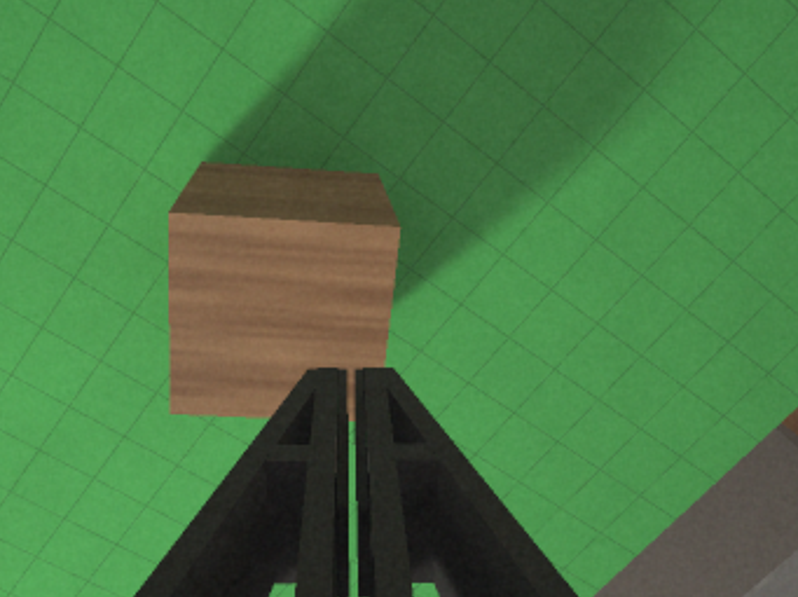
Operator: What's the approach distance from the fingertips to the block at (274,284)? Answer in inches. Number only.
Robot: 1.8
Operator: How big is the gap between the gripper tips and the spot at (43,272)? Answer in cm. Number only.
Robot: 12.8
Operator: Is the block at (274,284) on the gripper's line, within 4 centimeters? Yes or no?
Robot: Yes
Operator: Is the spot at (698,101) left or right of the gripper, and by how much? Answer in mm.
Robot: right: 98
